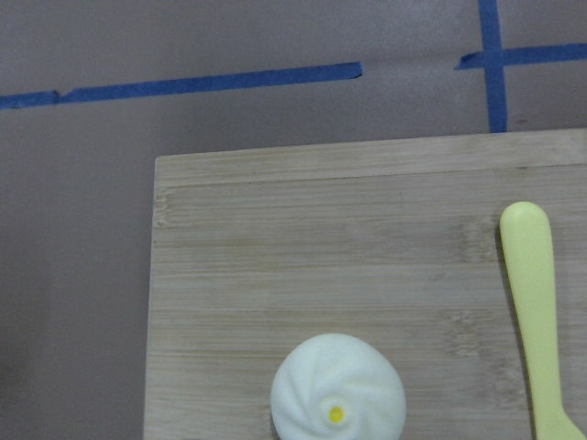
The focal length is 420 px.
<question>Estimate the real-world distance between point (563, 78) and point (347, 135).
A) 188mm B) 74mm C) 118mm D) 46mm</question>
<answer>C</answer>
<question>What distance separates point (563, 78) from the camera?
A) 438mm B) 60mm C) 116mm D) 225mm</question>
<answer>D</answer>
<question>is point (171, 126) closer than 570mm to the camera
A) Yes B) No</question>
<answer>A</answer>
